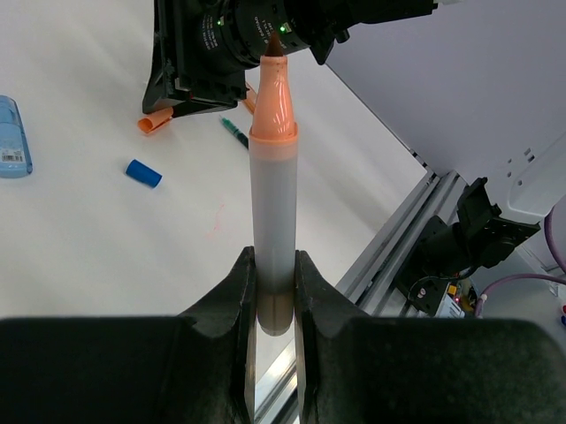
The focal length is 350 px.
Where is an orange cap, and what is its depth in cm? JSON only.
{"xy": [154, 121], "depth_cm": 37.0}
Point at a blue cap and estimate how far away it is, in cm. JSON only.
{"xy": [138, 171], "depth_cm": 33.4}
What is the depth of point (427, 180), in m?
0.681
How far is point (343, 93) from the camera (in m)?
0.671
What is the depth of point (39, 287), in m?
0.251
